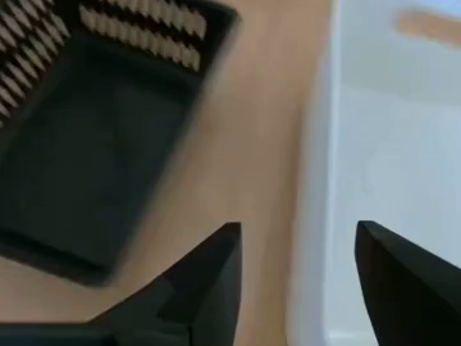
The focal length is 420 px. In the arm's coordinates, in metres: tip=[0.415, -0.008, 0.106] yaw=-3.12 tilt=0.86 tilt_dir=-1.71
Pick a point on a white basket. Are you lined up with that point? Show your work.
White basket: pixel (442, 153)
Spot straight below the gripper: (240, 309)
Gap right in the picture ~ 0.130 m
Gap up in the picture ~ 0.100 m
Picture right, in the arm's axes = (cos(yaw), sin(yaw)) = (cos(-3.12), sin(-3.12)) = (-1.000, -0.022)
Picture up, in the arm's axes = (-sin(yaw), cos(yaw)) = (0.022, -1.000)
Move = gap right * picture right + gap up * picture up = 0.130 * (-1.000, -0.022) + 0.100 * (0.022, -1.000) = (-0.128, -0.103) m
Target = tip + move = (0.415, -0.008) + (-0.128, -0.103) = (0.287, -0.111) m
Length of the move = sqrt((-0.128)**2 + (-0.103)**2) = 0.164 m
Lined up (within 0.02 m)? 0.164 >= 0.02, so no
